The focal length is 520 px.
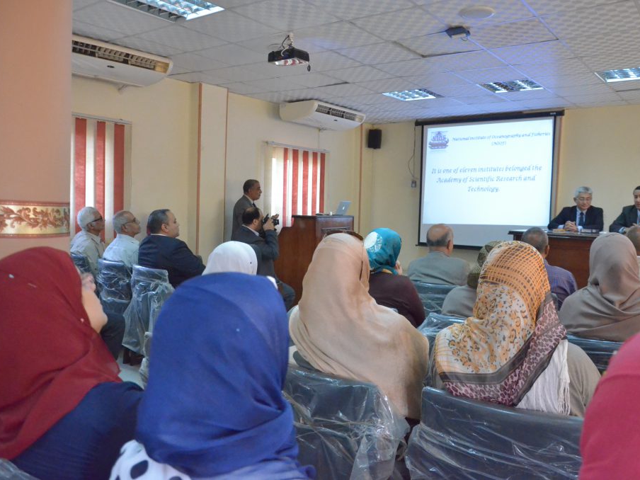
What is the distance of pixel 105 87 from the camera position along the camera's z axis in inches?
220

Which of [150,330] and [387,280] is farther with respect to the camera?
[150,330]

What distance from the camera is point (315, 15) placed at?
4.04 m

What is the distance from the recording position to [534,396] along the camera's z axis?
4.79 feet

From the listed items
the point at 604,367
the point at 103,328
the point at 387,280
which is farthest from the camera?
the point at 387,280

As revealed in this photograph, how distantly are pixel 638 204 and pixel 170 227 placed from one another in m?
4.85

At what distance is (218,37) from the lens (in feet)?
15.3

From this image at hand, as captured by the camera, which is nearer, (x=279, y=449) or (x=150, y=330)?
(x=279, y=449)

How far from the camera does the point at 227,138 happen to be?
6.79 metres

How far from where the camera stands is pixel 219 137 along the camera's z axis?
21.7ft

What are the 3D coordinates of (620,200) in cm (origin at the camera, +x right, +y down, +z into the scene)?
(405, -54, 695)

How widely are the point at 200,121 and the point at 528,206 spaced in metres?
4.68

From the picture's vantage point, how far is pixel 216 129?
6565 mm

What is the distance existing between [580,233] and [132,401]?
474 centimetres

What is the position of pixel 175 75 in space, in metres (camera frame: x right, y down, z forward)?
(-1.65, -1.89, 6.03)

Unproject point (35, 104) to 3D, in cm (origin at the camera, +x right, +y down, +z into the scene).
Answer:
(-134, -64, 248)

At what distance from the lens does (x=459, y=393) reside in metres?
1.50

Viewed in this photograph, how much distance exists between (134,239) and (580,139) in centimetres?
605

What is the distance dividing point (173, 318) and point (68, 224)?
6.85 ft

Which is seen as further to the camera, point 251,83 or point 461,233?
point 461,233

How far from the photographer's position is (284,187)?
7.57 meters

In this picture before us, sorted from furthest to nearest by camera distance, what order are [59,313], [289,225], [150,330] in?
[289,225]
[150,330]
[59,313]

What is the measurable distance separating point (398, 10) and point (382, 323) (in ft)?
9.45
